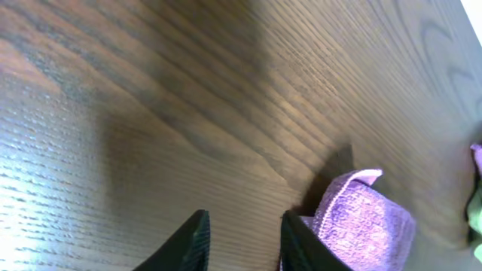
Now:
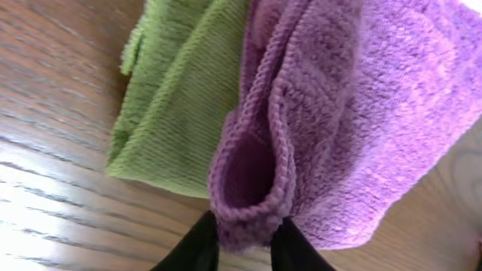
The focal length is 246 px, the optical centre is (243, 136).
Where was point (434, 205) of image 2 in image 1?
[416, 81]
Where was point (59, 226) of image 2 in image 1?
out of view
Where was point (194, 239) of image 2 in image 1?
on the gripper
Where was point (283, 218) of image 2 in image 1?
on the gripper
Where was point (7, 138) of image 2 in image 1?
out of view
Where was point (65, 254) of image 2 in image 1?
out of view
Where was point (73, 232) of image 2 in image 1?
out of view
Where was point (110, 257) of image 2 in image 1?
out of view
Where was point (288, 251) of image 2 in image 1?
on the gripper
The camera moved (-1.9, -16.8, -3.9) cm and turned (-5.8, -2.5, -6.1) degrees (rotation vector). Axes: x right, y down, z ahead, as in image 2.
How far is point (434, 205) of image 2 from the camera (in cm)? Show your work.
In image 1: (416, 81)
Lens distortion: small
Corrected for the turn = (416, 81) rotated by (5.8, 2.5, 6.1) degrees = (444, 73)
Disparity in y = 73 − 205 = -132 px
Pixels from centre = 73 − 136 = -63 px
Depth = (focal length × move down − pixels from centre × move ahead) / disparity = (246 × (-16.8) − (-63) × (-3.9)) / (-132) = (-4132.8 − 245.7) / (-132) = -4378.5 / (-132) = 33.2 cm
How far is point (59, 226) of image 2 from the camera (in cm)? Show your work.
In image 1: out of view, so can't triangulate
Estimated depth ≈ 11.9 cm
